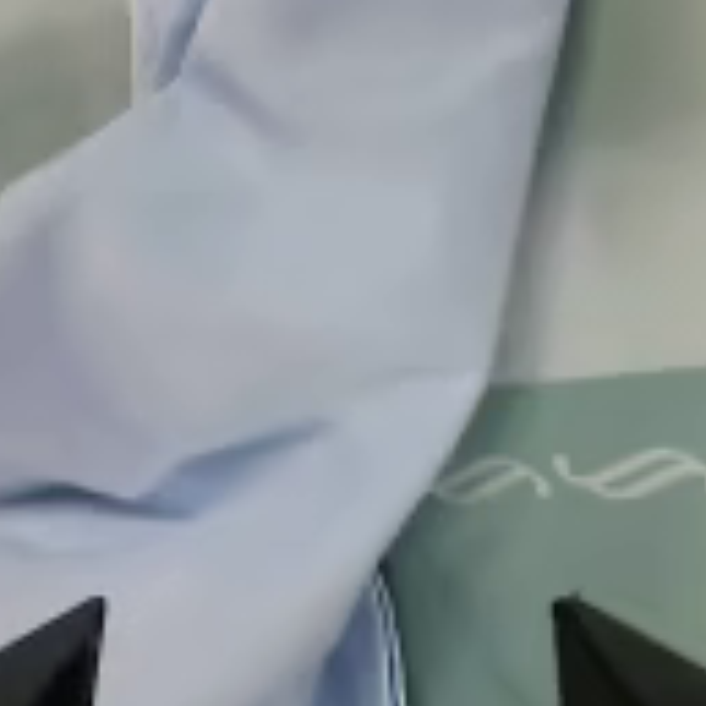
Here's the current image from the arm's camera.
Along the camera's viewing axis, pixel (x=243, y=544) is 11.1 inches out.
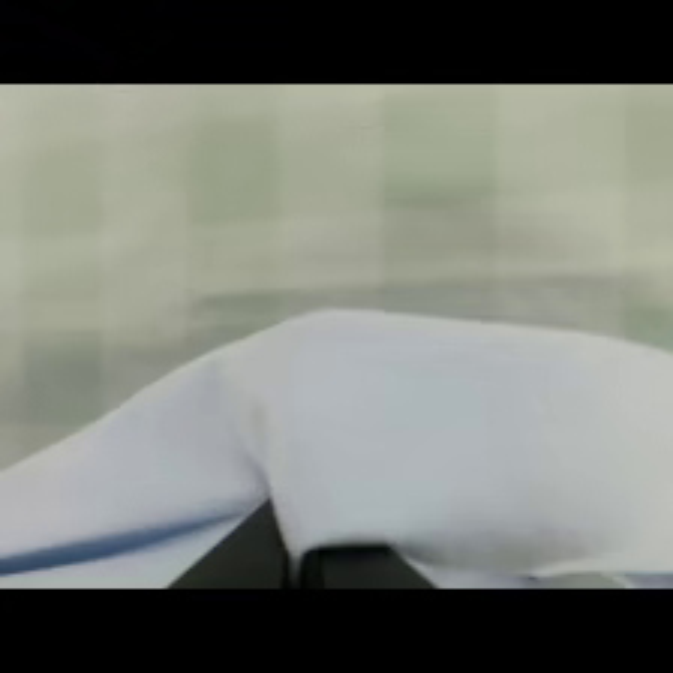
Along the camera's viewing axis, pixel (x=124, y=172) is 11.0 inches out.
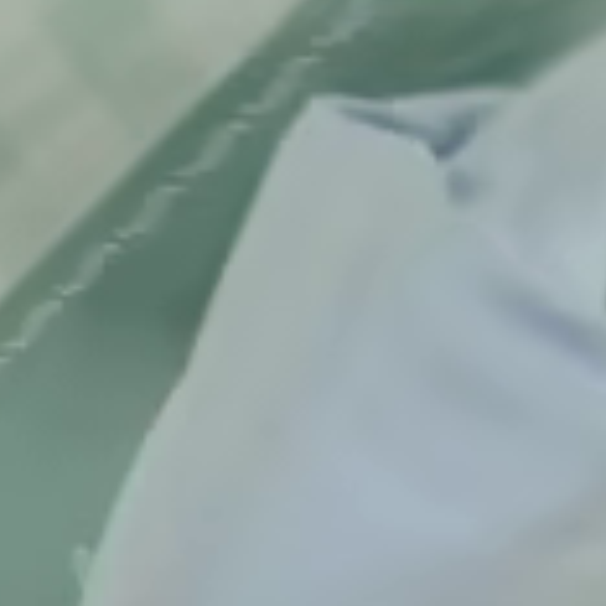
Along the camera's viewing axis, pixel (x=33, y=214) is 20.1 inches out.
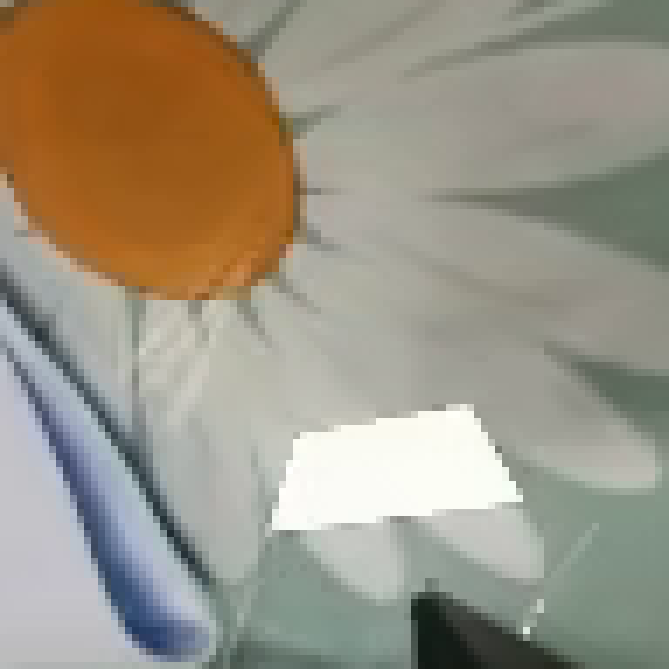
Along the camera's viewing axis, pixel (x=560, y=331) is 6.4 inches out.
